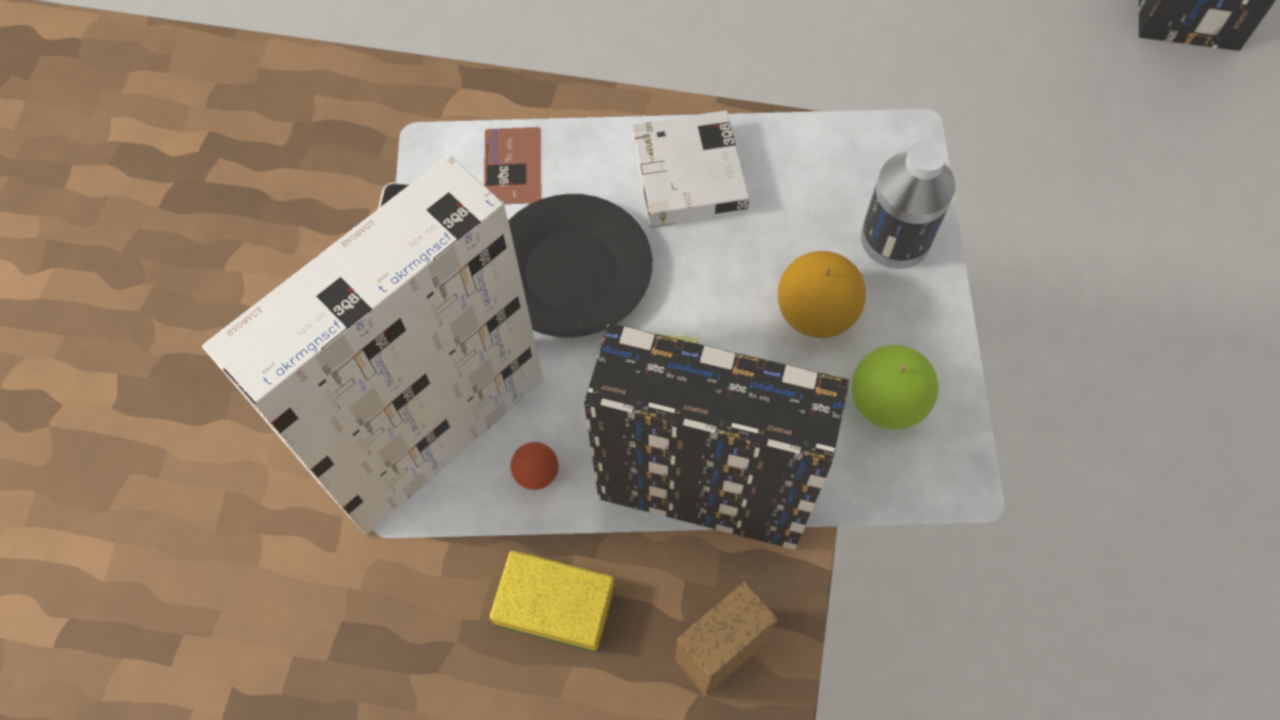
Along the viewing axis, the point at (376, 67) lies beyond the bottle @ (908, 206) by 19 cm.
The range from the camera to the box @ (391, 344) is 74 cm.
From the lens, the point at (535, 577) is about 88 cm away.
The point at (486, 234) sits 73 cm from the camera.
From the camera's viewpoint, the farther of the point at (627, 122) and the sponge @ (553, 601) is the point at (627, 122).
